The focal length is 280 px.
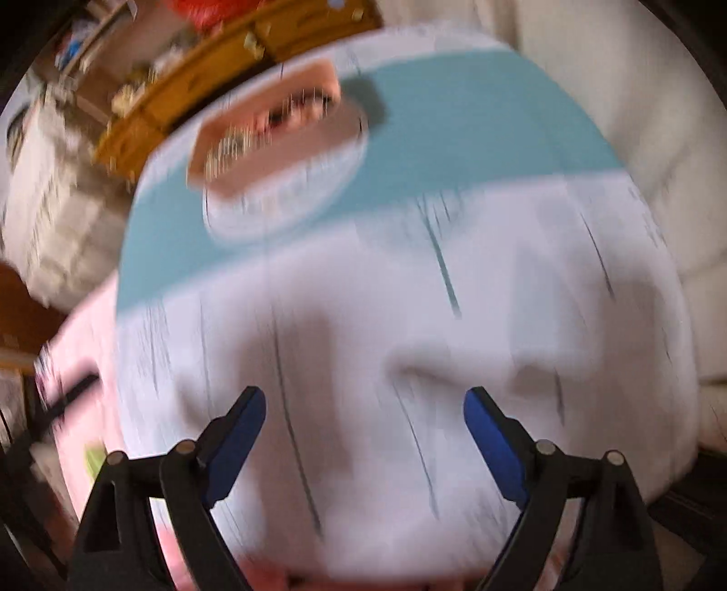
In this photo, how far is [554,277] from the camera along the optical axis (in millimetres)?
154

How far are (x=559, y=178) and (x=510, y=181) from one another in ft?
0.151

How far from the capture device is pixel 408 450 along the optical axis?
0.161m

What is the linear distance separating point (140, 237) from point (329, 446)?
0.404 m

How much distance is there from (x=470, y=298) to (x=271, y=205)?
0.619 ft

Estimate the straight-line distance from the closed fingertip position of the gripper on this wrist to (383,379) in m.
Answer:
0.047

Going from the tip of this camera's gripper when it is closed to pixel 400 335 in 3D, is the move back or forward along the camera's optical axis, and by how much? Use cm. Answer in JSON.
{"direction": "forward", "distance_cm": 4.8}

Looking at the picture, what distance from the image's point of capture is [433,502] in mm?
149

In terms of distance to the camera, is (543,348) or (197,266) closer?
(543,348)

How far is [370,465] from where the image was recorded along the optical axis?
0.166 meters

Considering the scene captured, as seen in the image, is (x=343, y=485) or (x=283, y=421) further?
(x=283, y=421)

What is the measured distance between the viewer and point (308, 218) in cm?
21.5

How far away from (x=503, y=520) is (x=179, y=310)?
341mm

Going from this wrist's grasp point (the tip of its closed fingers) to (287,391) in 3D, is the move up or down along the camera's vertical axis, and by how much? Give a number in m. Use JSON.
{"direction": "down", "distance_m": 0.021}

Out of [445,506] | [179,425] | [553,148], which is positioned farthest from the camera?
[179,425]

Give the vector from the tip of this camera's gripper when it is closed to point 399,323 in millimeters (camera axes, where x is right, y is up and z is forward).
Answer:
(21, 30, 50)

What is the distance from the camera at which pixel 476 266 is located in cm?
17.1

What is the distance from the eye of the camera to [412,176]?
0.197m

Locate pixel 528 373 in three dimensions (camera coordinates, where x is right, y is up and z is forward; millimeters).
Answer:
(102, -38, 149)

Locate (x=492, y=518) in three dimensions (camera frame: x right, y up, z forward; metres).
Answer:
(0.085, -0.137, 0.134)

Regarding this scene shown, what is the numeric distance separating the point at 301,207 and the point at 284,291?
0.075 meters

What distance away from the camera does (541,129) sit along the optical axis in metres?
0.172

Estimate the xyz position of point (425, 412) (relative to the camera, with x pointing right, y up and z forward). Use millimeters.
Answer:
(38, -62, 163)

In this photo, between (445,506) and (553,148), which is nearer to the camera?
(445,506)

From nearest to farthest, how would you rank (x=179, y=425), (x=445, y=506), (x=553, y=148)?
(x=445, y=506) < (x=553, y=148) < (x=179, y=425)

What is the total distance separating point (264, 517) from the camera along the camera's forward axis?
0.583 ft

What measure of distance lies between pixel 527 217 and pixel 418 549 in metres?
0.251
